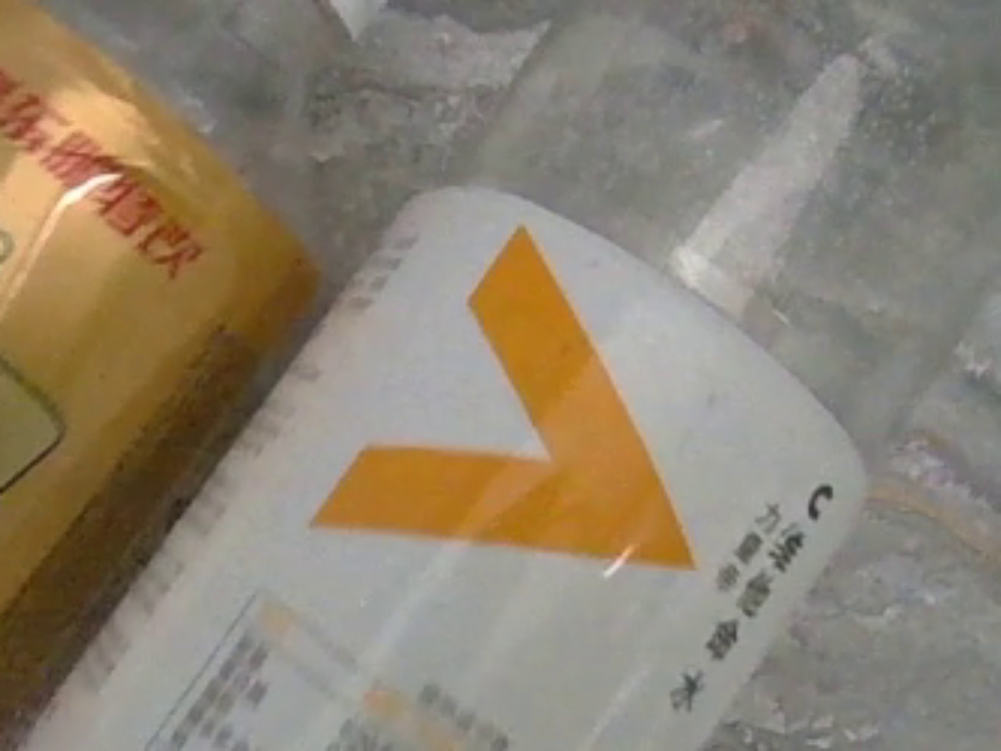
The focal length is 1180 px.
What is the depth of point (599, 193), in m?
0.122
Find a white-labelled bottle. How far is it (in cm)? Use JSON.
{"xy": [431, 653], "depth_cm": 11.4}
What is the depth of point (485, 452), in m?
0.116
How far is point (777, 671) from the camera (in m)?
0.174
